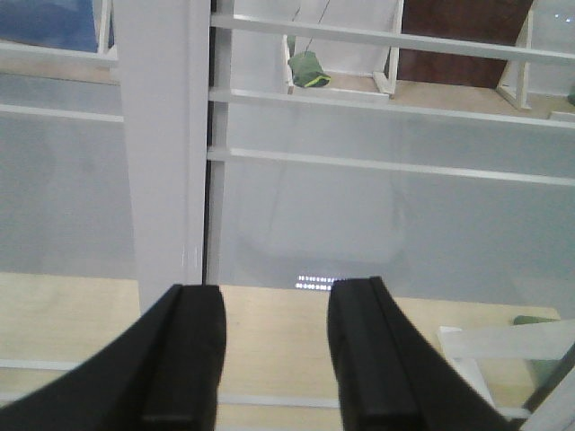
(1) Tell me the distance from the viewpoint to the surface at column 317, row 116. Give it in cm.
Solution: Around 44.4 cm.
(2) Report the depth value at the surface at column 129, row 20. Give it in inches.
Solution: Around 14.6 in.
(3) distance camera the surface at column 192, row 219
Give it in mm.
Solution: Around 500 mm.
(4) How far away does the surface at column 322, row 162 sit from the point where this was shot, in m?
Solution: Around 0.476 m.
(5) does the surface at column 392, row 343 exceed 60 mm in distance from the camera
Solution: Yes.
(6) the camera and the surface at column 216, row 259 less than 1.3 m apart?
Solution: Yes.
